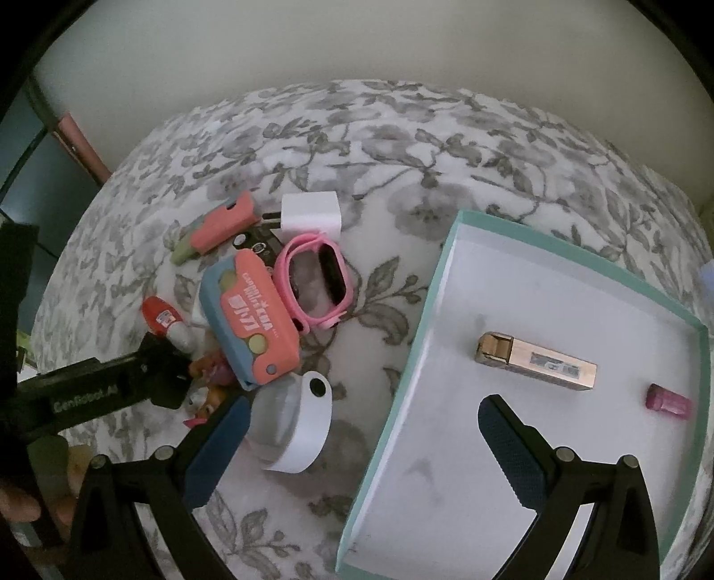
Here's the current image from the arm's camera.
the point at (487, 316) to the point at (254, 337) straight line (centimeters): 14.0
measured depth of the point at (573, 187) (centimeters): 19.3
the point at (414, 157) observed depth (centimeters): 22.5
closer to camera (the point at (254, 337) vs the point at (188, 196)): point at (254, 337)
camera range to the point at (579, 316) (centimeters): 15.2
